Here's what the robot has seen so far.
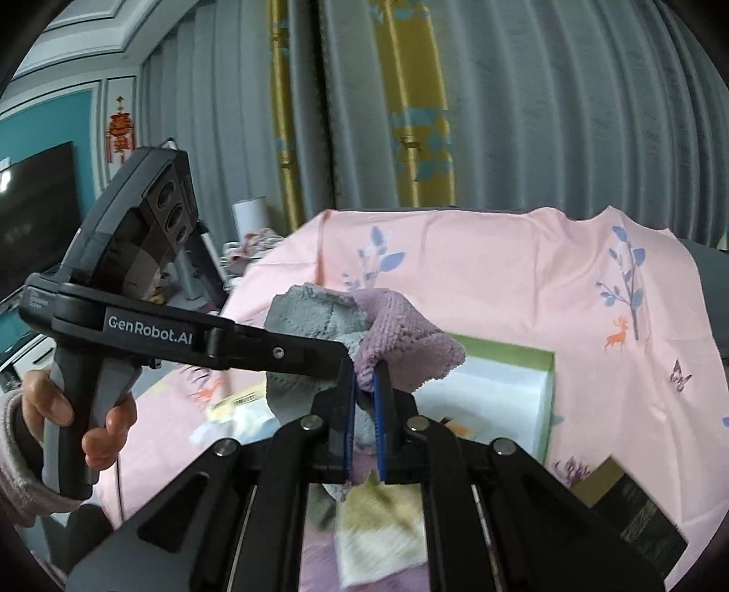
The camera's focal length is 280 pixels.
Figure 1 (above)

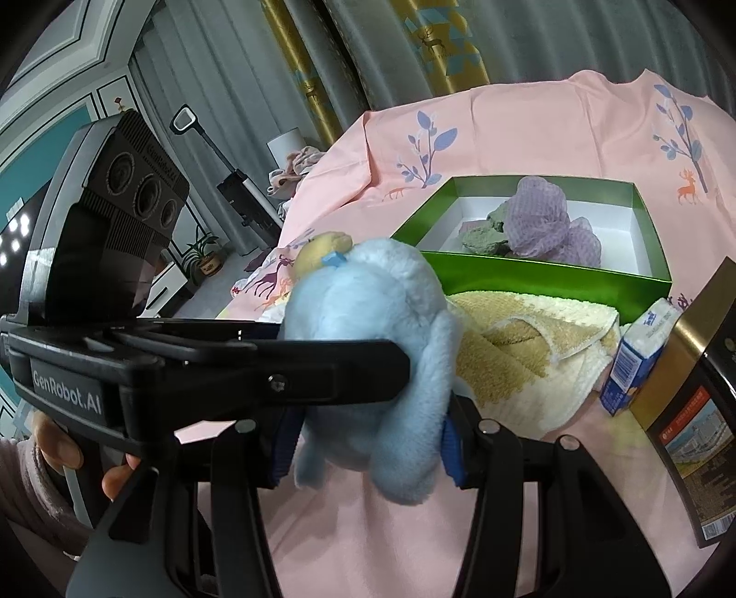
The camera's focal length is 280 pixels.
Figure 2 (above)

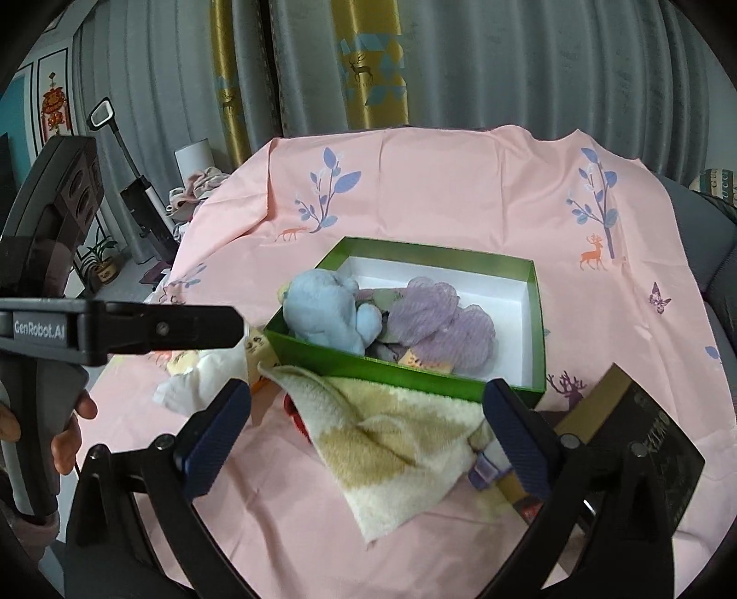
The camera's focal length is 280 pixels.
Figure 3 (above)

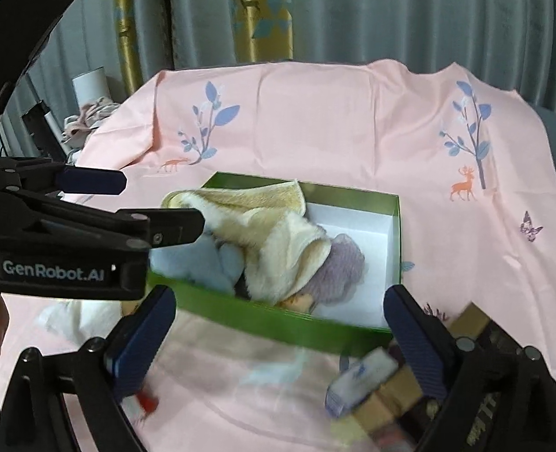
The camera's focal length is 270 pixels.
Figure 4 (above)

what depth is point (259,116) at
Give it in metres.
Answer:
0.537
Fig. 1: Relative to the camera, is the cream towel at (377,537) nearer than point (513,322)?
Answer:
Yes.
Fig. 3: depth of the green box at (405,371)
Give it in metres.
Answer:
0.225
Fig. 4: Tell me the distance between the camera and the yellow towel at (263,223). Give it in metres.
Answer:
0.265
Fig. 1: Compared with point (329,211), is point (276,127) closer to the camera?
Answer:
No.
